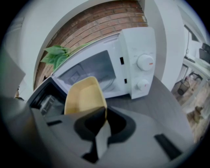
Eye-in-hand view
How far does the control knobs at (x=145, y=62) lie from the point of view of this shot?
approx. 9.1 cm

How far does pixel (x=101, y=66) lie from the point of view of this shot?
approx. 39.1 cm

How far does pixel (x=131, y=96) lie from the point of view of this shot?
approx. 19.8 cm

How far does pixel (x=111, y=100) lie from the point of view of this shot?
approx. 24.7 cm

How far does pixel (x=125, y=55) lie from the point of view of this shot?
approx. 11.2 cm

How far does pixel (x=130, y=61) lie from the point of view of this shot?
approx. 10.7 cm

